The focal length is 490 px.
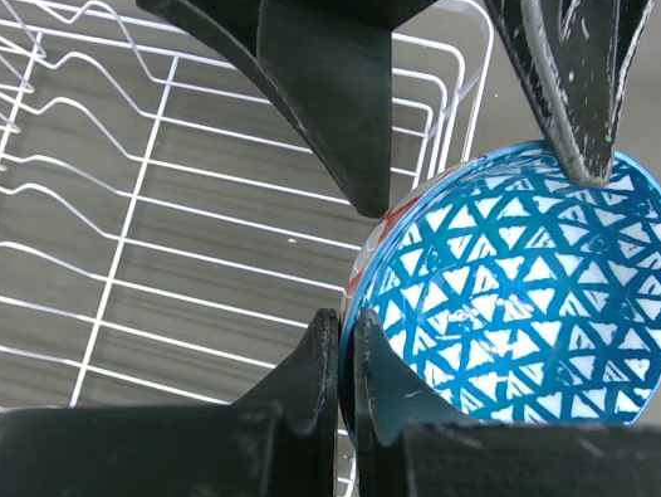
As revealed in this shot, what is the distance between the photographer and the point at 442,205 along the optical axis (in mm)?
160

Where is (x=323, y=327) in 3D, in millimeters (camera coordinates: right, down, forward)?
(-2, 20, 125)

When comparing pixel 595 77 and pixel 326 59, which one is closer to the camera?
pixel 595 77

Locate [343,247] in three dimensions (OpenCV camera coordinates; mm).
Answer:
(10, -1, 351)

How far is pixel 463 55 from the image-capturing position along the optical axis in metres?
0.369

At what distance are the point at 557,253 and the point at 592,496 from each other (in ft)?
0.506

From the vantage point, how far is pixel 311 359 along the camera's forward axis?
102 millimetres

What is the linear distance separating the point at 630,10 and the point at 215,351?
305mm

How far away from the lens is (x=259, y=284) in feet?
1.152

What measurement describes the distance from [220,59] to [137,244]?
15.2cm

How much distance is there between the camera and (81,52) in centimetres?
38.5

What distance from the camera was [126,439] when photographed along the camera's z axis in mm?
33

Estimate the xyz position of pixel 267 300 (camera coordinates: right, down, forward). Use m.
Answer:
(-0.045, 0.037, 0.349)

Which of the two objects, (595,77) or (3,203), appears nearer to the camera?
(595,77)

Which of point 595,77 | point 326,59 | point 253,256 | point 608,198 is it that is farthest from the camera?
point 253,256

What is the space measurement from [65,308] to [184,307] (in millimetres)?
87

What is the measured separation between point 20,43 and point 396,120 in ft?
0.976

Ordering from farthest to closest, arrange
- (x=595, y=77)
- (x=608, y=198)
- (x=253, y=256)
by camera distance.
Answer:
(x=253, y=256) > (x=608, y=198) > (x=595, y=77)

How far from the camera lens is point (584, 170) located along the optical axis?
0.376 ft

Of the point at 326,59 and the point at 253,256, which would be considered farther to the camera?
the point at 253,256

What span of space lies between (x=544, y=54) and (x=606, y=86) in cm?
1.9

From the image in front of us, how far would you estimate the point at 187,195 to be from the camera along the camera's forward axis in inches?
14.30

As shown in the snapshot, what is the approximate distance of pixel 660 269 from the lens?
156 millimetres
